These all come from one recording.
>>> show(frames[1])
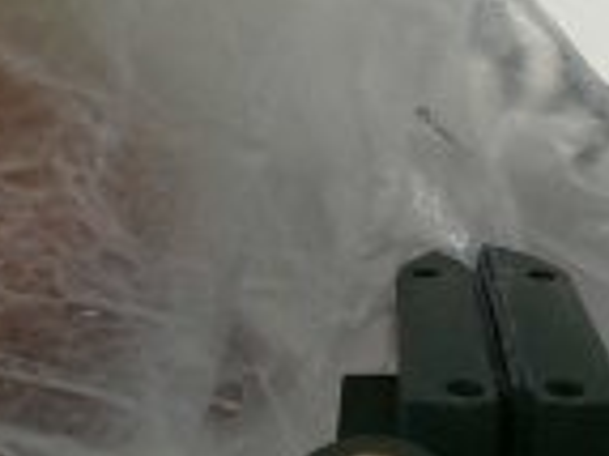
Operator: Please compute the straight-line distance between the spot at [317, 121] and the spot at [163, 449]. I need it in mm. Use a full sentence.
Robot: The distance from the spot at [317, 121] to the spot at [163, 449] is 54 millimeters.
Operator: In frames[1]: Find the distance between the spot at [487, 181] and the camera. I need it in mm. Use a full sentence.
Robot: Seen from the camera, the spot at [487, 181] lies at a depth of 130 millimeters.
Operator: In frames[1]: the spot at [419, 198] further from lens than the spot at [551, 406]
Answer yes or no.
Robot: yes
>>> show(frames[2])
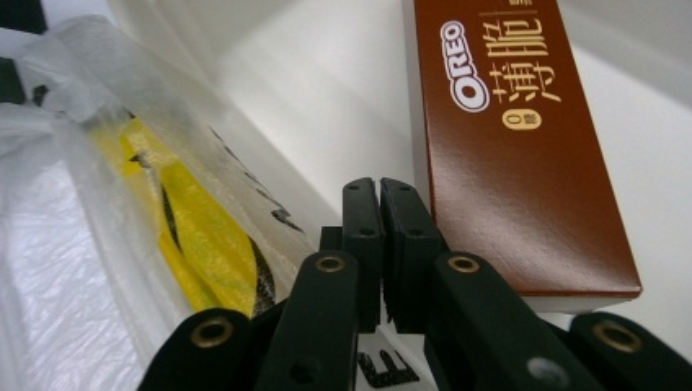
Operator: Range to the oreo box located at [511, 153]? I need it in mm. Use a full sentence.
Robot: The depth of the oreo box located at [511, 153] is 102 millimeters.
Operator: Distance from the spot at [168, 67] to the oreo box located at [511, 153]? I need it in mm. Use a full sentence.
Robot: The distance of the oreo box located at [511, 153] from the spot at [168, 67] is about 133 millimeters.
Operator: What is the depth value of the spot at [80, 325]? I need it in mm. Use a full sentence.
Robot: From where the picture was taken, the spot at [80, 325] is about 146 millimeters away.
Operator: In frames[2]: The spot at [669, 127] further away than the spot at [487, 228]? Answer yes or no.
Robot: yes
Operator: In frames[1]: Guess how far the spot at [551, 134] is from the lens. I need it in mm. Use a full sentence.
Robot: Along the camera's viewing axis, the spot at [551, 134] is 131 millimeters out.
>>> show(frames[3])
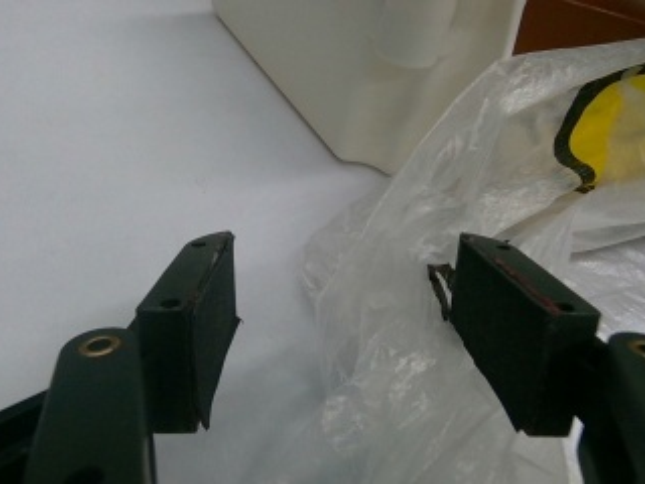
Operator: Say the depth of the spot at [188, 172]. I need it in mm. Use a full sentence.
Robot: The spot at [188, 172] has a depth from the camera of 160 millimeters.
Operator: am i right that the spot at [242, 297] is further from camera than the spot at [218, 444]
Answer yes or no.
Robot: yes
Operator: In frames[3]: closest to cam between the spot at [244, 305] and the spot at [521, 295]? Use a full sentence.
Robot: Comparing the spot at [244, 305] with the spot at [521, 295], the nearer to the camera is the spot at [521, 295].
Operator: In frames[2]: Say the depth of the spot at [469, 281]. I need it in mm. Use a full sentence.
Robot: The camera is separated from the spot at [469, 281] by 64 millimeters.
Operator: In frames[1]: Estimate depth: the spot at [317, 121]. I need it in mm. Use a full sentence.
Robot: The z-distance from the camera to the spot at [317, 121] is 140 millimeters.
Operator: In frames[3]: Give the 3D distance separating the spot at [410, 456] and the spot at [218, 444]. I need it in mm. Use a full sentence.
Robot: Measured in 3D, the distance from the spot at [410, 456] to the spot at [218, 444] is 44 millimeters.
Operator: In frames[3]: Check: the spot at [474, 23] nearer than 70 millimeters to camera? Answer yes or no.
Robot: no
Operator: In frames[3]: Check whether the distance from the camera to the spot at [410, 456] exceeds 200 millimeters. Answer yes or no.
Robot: no
